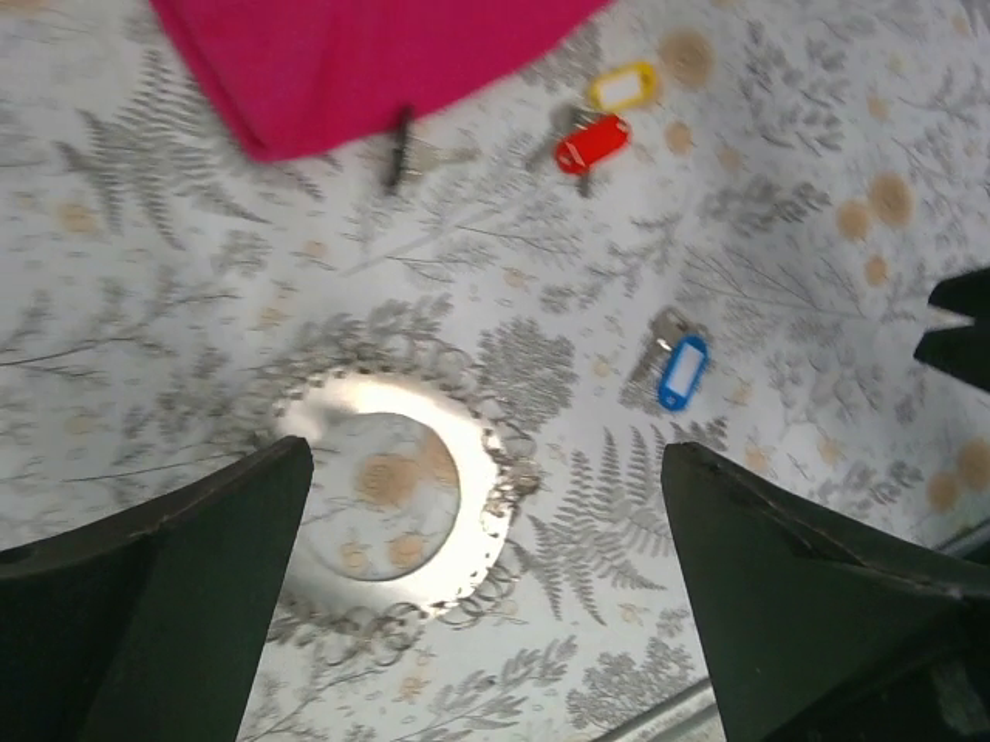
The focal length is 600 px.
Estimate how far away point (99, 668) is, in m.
0.072
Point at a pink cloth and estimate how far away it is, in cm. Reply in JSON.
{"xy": [303, 76], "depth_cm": 28.8}
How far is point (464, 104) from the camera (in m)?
0.336
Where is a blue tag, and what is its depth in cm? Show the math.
Pixel: (689, 359)
Edges: (667, 409), (699, 337)
Size in pixels = √((699 − 667)² + (409 − 337)²) = 79 px
Physical size ≈ 4.9 cm
Depth = focal length × physical size / size in pixels = 600 × 4.9 / 79 = 37.2 cm
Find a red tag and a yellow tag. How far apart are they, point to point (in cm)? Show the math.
Red tag: pixel (590, 146), depth ≈ 34.6 cm
Yellow tag: pixel (630, 85), depth ≈ 36.0 cm
Difference in the image plane ≈ 5.0 cm
Depth difference = 36.0 − 34.6 = 1.4 cm
Total distance = √(difference in the image plane² + depth difference²) = √(5.0² + 1.4²) = 5.2 cm
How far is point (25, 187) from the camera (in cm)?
27.2
